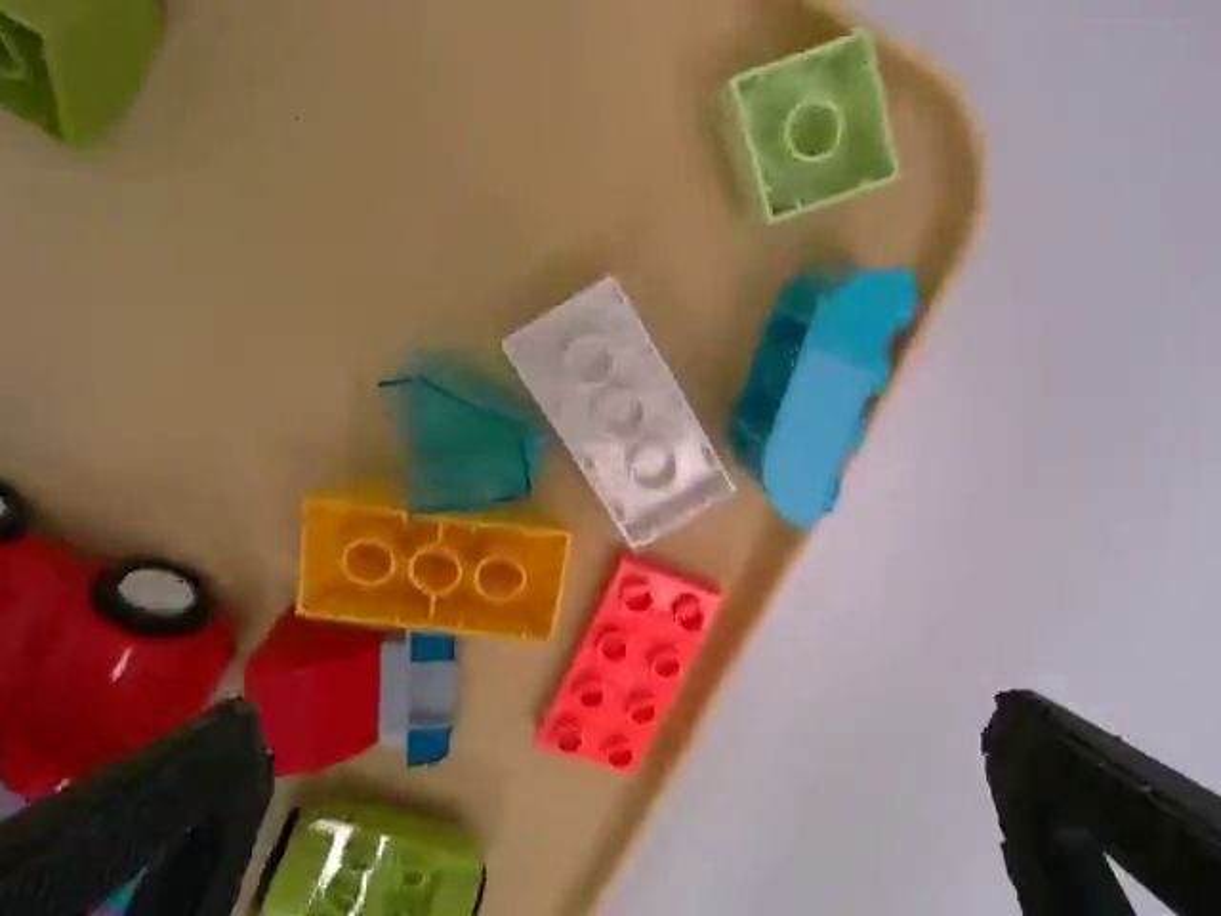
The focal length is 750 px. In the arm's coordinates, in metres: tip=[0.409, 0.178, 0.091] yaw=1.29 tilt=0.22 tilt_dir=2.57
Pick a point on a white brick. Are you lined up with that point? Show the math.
White brick: pixel (619, 411)
Spot straight below the gripper: (603, 503)
Offset right in the image ≈ 0.004 m
Offset up in the image ≈ 0.025 m
Image right, in the arm's axes = (cos(yaw), sin(yaw)) = (cos(1.29), sin(1.29)) = (0.277, 0.961)
Image up, in the arm's axes = (-sin(yaw), cos(yaw)) = (-0.961, 0.277)
Move = offset right · image right + offset up · image up = 0.004 · (0.277, 0.961) + 0.025 · (-0.961, 0.277) = (-0.023, 0.011) m
New position = tip + move = (0.409, 0.178) + (-0.023, 0.011) = (0.386, 0.189) m
Distance to move = √((-0.023)² + 0.011²) = 0.025 m
Lined up (within 0.02 m)? 0.025 ≥ 0.02, so no
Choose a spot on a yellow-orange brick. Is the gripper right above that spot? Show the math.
Yellow-orange brick: pixel (434, 567)
Spot straight below the gripper: (603, 503)
Offset right in the image ≈ -0.042 m
Offset up in the image ≈ -0.012 m
Image right, in the arm's axes = (cos(yaw), sin(yaw)) = (cos(1.29), sin(1.29)) = (0.277, 0.961)
Image up, in the arm's axes = (-sin(yaw), cos(yaw)) = (-0.961, 0.277)
Move = offset right · image right + offset up · image up = -0.042 · (0.277, 0.961) + (-0.012) · (-0.961, 0.277) = (0.000, -0.044) m
New position = tip + move = (0.409, 0.178) + (0.000, -0.044) = (0.409, 0.134) m
Distance to move = √(0.000² + (-0.044)²) = 0.044 m
Lined up (within 0.02 m)? 0.044 ≥ 0.02, so no
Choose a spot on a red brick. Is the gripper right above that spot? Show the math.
Red brick: pixel (626, 663)
Spot straight below the gripper: (603, 503)
Offset right in the image ≈ 0.007 m
Offset up in the image ≈ -0.048 m
Image right, in the arm's axes = (cos(yaw), sin(yaw)) = (cos(1.29), sin(1.29)) = (0.277, 0.961)
Image up, in the arm's axes = (-sin(yaw), cos(yaw)) = (-0.961, 0.277)
Move = offset right · image right + offset up · image up = 0.007 · (0.277, 0.961) + (-0.048) · (-0.961, 0.277) = (0.048, -0.007) m
New position = tip + move = (0.409, 0.178) + (0.048, -0.007) = (0.457, 0.171) m
Distance to move = √(0.048² + (-0.007)²) = 0.049 m
Lined up (within 0.02 m)? 0.049 ≥ 0.02, so no
